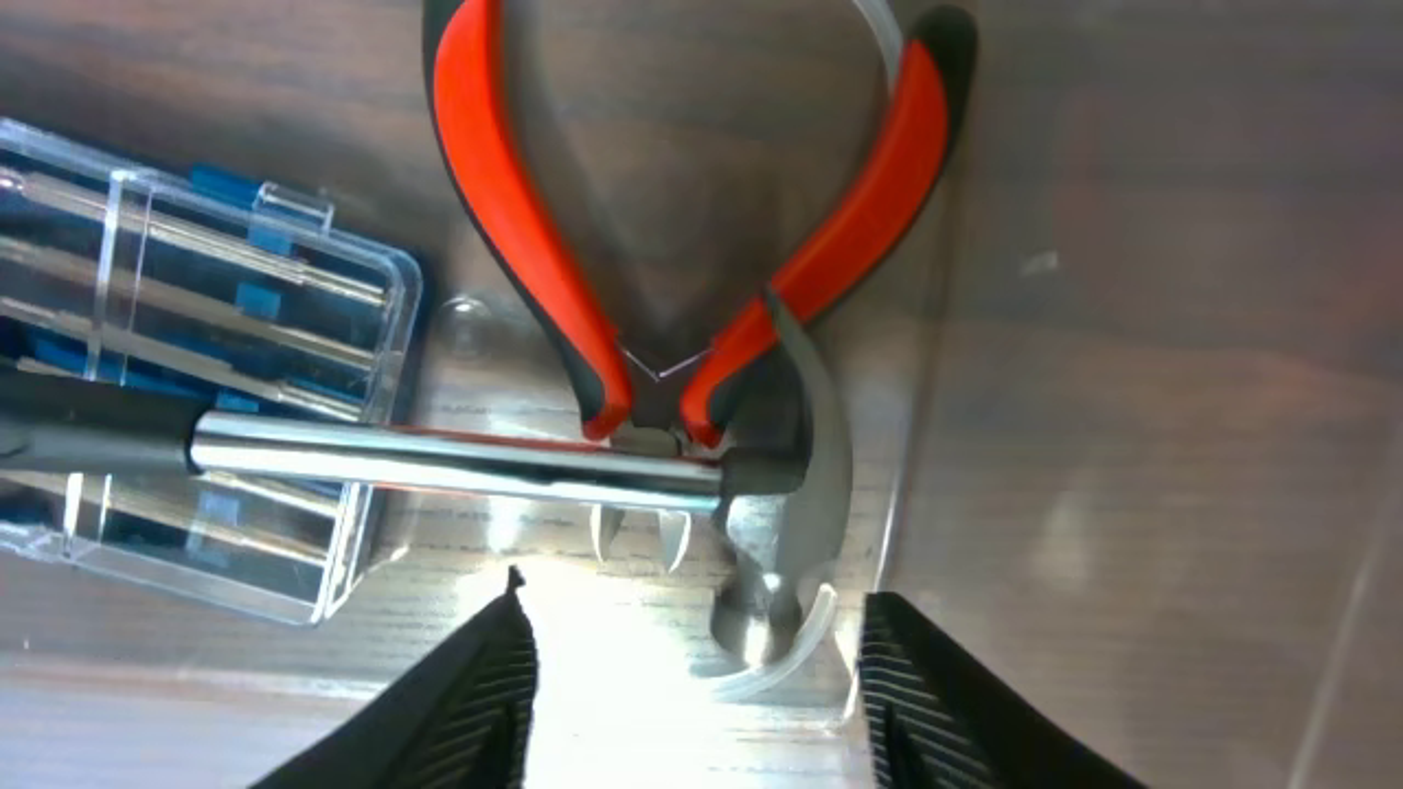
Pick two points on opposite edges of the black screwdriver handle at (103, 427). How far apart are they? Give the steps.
Physical span ≈ 1.4 cm
Opposite edges: (101, 472), (105, 384)
Span in the image = √((105 − 101)² + (472 − 384)²) = 88 px
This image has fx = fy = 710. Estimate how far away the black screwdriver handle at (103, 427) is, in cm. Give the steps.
Distance from the camera = focal length × physical span ÷ span in the image = 710 × 1.4 ÷ 88 = 11.3 cm
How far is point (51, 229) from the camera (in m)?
0.120
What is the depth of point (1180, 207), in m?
0.134
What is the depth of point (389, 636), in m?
0.150
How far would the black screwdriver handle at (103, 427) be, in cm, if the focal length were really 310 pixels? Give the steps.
Distance from the camera = focal length × physical span ÷ span in the image = 310 × 1.4 ÷ 88 = 4.9 cm
